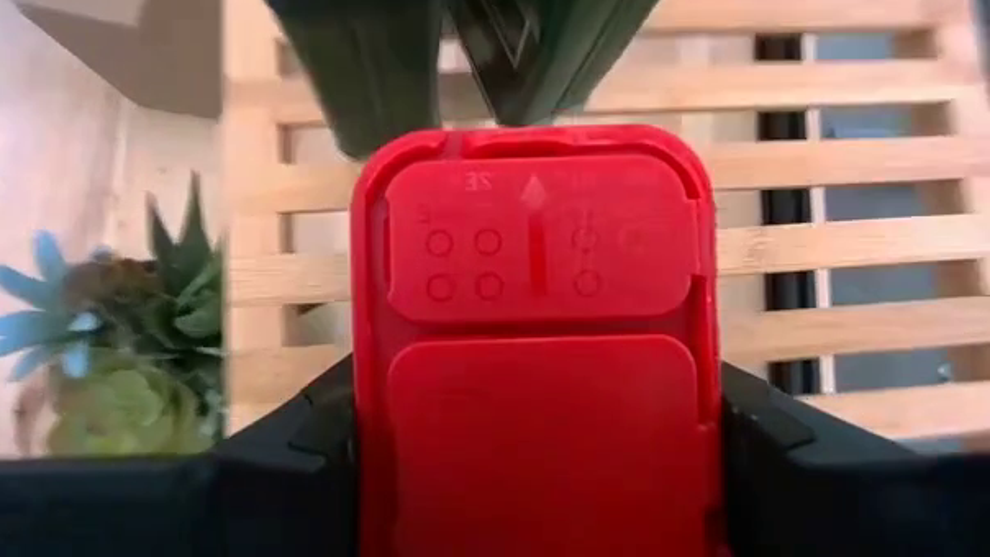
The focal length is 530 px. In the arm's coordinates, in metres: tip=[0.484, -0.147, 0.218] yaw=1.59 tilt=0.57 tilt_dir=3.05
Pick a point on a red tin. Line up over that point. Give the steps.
Red tin: pixel (535, 295)
Spot straight below the gripper: (514, 352)
Gap right in the image: about -0.005 m (measured parallel to the ground, though from here the point appears right of the landing spot)
Gap up in the image: about 0.005 m
Image right, in the arm's axes = (cos(yaw), sin(yaw)) = (cos(1.59), sin(1.59)) = (-0.019, 1.000)
Image up, in the arm's axes = (-sin(yaw), cos(yaw)) = (-1.000, -0.019)
Move = gap right * image right + gap up * image up = -0.005 * (-0.019, 1.000) + 0.005 * (-1.000, -0.019) = (-0.005, -0.005) m
Goal = tip + move = (0.484, -0.147) + (-0.005, -0.005) = (0.479, -0.152) m
Distance to move = sqrt((-0.005)^2 + (-0.005)^2) = 0.007 m
Lined up to begin with (within 0.02 m)? 0.007 < 0.02, so yes
